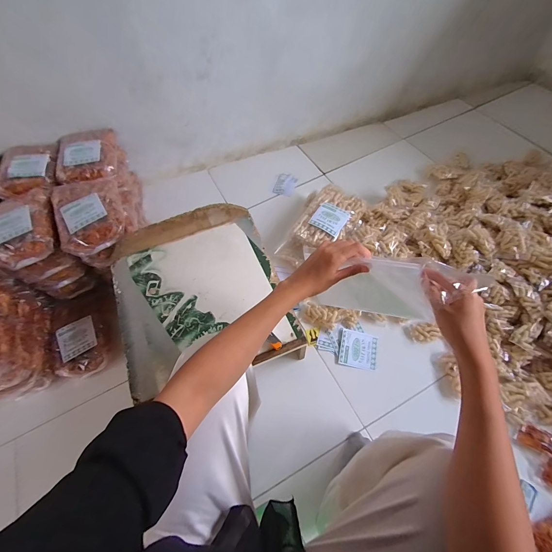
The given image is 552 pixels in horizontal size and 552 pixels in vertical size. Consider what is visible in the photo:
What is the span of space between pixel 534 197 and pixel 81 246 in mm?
1249

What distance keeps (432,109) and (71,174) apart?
1433 mm

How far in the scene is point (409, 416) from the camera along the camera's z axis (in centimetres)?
67.8

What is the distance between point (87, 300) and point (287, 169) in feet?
3.052

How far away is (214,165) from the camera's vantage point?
1164mm

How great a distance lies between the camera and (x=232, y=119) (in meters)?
1.045

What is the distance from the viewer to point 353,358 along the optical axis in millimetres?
762

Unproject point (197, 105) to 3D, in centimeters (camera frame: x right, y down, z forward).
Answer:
(-27.6, -59.6, 98.3)

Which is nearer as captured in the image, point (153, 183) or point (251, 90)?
point (251, 90)

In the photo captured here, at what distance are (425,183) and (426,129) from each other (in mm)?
425

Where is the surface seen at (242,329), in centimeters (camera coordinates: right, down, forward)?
(-4.4, 7.0, 36.9)

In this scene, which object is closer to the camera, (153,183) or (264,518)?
(264,518)

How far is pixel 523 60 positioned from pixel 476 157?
51.0cm

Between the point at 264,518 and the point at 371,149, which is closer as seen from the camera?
the point at 264,518

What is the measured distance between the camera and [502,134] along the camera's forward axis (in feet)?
3.818

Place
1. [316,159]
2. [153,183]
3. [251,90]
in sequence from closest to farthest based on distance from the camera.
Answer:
1. [251,90]
2. [153,183]
3. [316,159]

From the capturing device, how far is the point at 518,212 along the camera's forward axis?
0.803 m

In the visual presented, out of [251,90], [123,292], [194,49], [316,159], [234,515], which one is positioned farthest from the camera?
[316,159]

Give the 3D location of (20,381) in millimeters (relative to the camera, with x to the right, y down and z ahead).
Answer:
(-614, 252, 676)

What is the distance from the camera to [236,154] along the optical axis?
115.7 centimetres

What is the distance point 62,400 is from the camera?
76.8 centimetres

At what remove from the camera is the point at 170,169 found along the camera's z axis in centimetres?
112.8

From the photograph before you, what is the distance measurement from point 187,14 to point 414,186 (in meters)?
0.872
